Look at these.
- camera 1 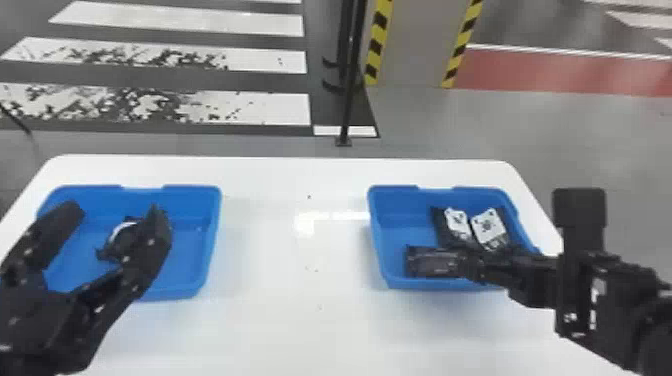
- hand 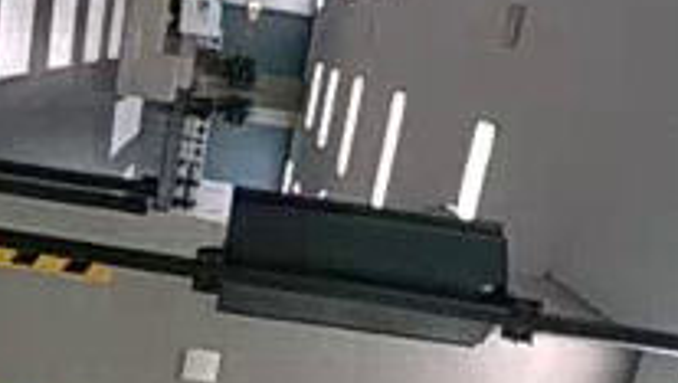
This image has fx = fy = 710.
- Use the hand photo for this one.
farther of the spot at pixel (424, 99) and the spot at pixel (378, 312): spot at pixel (424, 99)
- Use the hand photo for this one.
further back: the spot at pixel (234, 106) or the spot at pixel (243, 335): spot at pixel (234, 106)
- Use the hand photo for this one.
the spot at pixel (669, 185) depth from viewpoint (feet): 8.8
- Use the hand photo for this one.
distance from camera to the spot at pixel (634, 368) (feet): 8.8
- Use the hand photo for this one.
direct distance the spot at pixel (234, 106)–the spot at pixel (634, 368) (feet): 28.7
